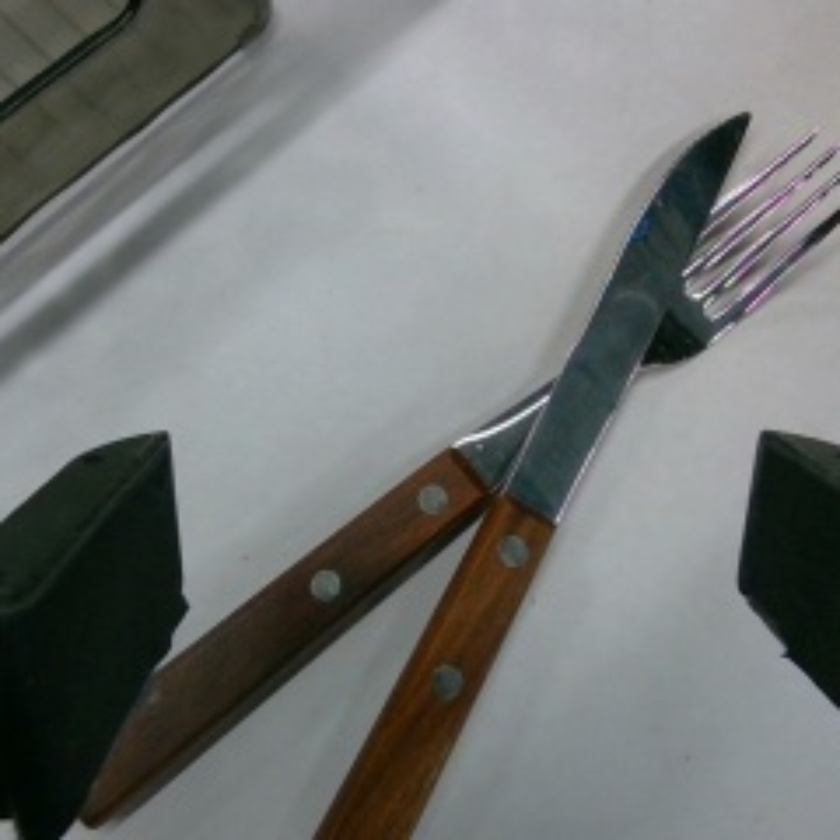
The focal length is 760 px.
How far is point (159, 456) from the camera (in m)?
0.092
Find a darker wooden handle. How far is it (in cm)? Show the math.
Pixel: (379, 803)
Endpoints: (406, 664), (474, 699)
Apparent size = sqrt((474 - 406)^2 + (699 - 664)^2) = 76 px
True size: about 1.5 cm
Distance from the camera = focal length * true size / apparent size = 760 * 1.5 / 76 = 15.0 cm
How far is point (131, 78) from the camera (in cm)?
16.0
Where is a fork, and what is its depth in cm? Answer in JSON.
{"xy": [208, 687], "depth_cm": 14.3}
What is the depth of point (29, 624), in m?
0.063
